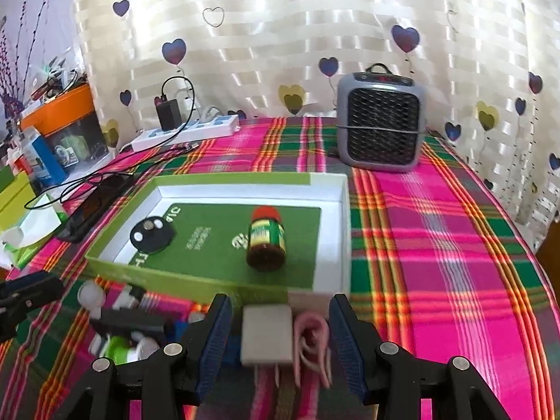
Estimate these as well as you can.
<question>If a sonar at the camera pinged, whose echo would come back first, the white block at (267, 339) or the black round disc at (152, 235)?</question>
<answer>the white block</answer>
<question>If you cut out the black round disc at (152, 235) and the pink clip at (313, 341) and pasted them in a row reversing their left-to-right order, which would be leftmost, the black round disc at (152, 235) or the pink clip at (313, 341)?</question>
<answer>the pink clip</answer>
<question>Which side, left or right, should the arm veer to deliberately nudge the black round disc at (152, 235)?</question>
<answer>left</answer>
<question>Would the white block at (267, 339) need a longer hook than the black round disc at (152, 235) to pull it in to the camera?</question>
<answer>no</answer>
